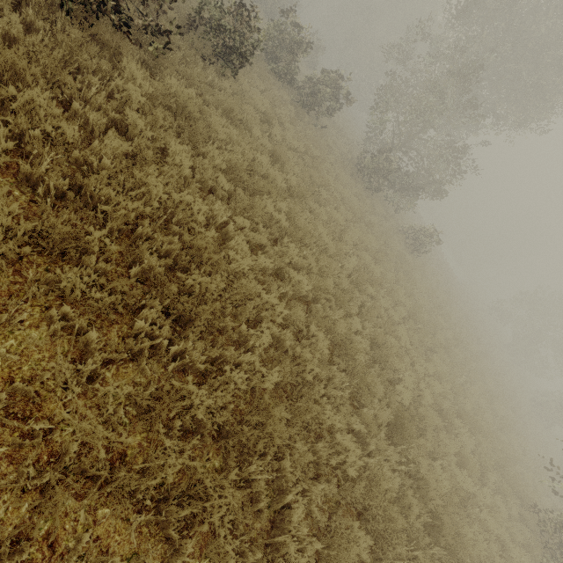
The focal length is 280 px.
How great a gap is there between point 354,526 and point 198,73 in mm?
10050

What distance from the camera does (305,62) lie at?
2778 cm

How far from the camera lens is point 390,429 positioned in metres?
6.48

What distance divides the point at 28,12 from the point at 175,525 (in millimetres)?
7415

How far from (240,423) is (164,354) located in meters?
1.40

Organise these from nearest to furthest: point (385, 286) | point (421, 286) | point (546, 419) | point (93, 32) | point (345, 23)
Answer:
1. point (93, 32)
2. point (385, 286)
3. point (421, 286)
4. point (546, 419)
5. point (345, 23)

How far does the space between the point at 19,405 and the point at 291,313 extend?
405cm

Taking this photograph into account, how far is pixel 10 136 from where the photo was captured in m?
3.43

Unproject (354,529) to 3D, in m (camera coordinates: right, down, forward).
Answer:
(1.04, 3.51, 3.99)

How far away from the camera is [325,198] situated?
11383 millimetres

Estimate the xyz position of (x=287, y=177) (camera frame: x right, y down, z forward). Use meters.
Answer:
(0.18, -3.28, 8.86)

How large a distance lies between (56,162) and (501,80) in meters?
23.5

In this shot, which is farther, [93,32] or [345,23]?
[345,23]

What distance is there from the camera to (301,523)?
3633 mm

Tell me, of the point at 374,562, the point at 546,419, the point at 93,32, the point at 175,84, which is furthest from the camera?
the point at 546,419

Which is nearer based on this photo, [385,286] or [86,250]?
[86,250]

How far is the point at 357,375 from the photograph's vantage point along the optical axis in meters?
6.37

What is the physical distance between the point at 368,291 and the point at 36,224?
26.6 feet

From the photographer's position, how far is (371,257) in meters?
12.0

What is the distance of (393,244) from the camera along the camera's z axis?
15.5 m

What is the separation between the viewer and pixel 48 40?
4.65m

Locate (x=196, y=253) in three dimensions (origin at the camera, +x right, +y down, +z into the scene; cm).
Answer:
(-133, -43, 439)

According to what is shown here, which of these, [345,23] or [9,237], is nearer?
[9,237]
